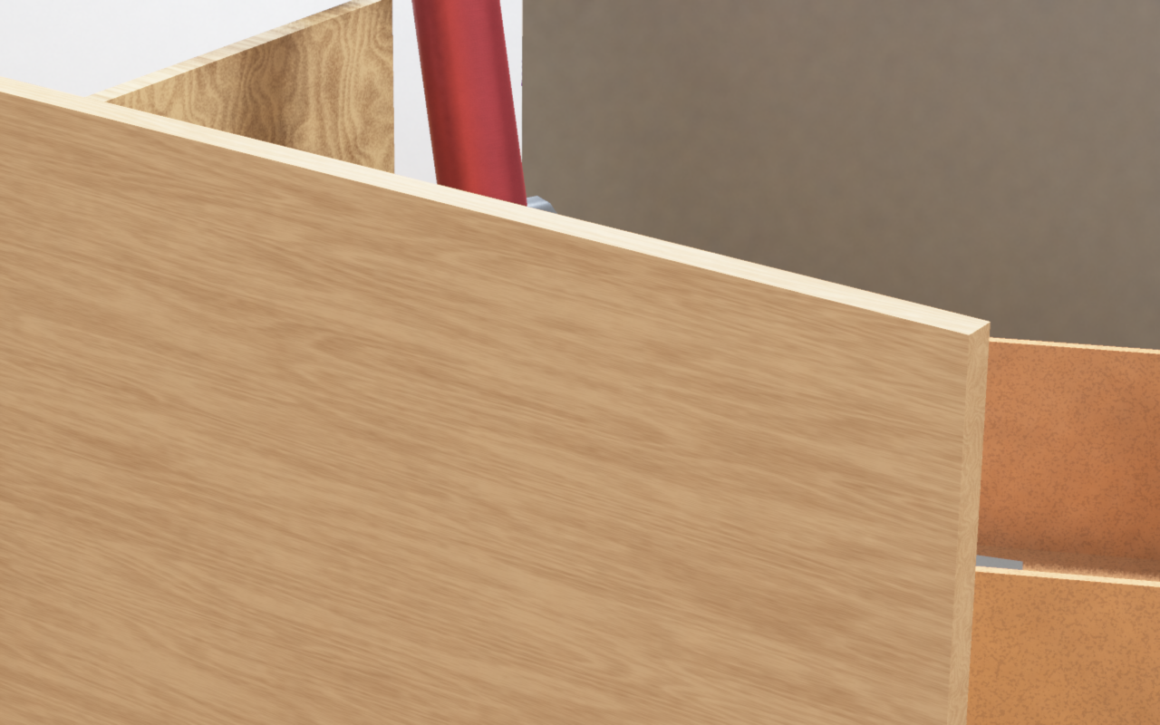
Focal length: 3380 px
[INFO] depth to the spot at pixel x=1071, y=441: 8.3 feet.
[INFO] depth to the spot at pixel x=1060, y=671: 7.1 feet.
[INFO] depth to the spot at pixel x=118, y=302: 6.1 feet.
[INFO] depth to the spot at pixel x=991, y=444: 8.3 feet.
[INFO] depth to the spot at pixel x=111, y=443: 6.2 feet.
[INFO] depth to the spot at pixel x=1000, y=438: 8.3 feet.
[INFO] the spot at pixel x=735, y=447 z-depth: 5.3 feet.
